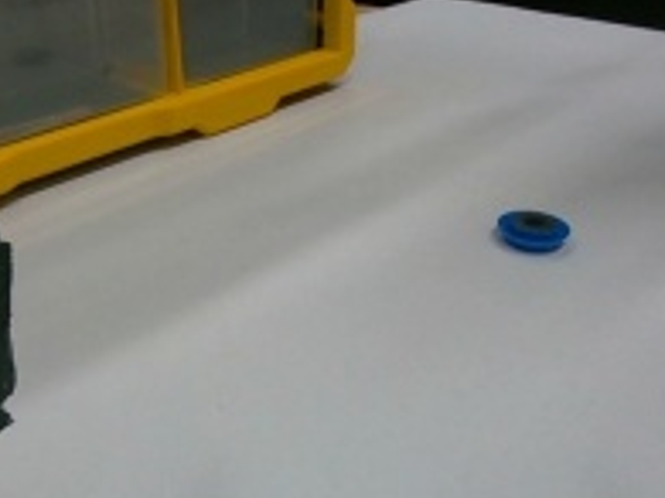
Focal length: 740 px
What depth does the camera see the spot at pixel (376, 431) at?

roughly 21.2cm

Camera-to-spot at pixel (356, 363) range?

roughly 23.9cm

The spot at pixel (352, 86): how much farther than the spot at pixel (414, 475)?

roughly 28.6cm

